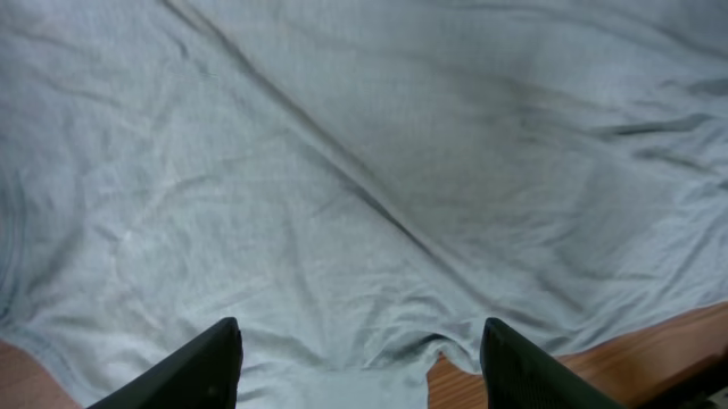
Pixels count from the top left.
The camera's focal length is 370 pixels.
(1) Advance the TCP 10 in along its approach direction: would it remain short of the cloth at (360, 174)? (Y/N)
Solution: N.
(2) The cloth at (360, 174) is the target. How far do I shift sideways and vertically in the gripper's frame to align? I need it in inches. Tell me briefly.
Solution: Go 0.1 in to the left and 0.8 in down.
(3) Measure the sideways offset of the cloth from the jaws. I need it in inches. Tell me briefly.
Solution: About 0.1 in to the left.
